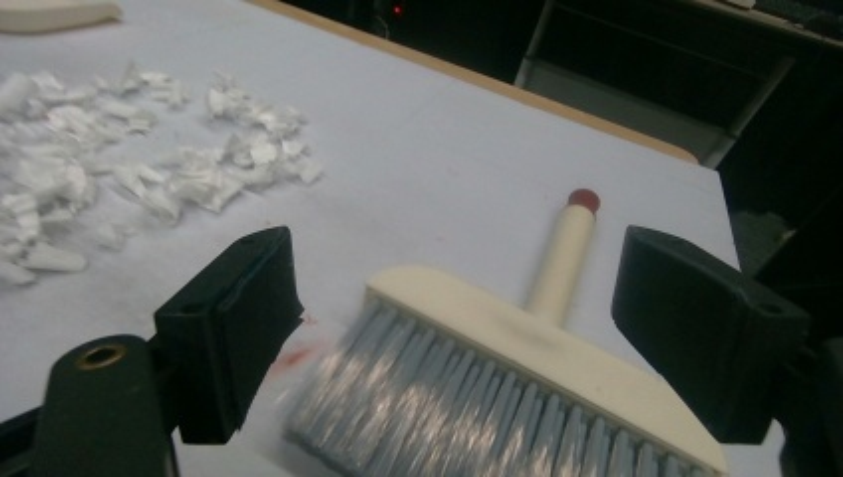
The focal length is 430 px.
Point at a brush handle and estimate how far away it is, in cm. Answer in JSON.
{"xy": [551, 293], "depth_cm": 23.8}
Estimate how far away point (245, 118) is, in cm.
32.4
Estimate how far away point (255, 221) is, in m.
0.246
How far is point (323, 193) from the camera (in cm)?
27.8
